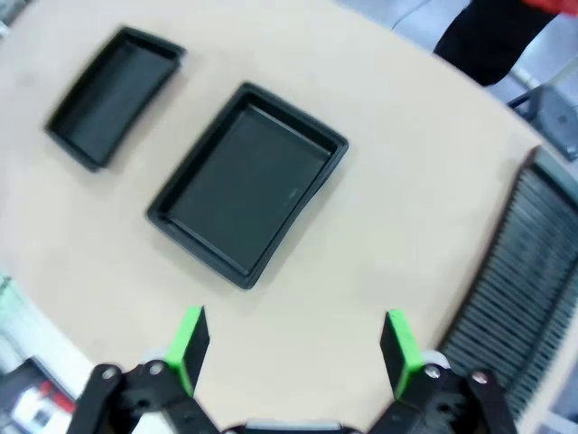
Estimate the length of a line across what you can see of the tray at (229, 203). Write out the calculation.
Actual size ≈ 18.6 cm
Edges: (195, 254), (296, 108)
Size in the image = √((296 - 195)² + (254 - 108)²) = 178 px
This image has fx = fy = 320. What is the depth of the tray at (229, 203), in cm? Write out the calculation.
Distance from the camera = focal length × actual size / size in the image = 320 × 18.6 / 178 = 33.4 cm
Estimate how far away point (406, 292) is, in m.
0.337
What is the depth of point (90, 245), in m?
0.345
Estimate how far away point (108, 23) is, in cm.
39.0
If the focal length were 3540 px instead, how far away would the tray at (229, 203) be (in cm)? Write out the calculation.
Distance from the camera = focal length × actual size / size in the image = 3540 × 18.6 / 178 = 369.9 cm
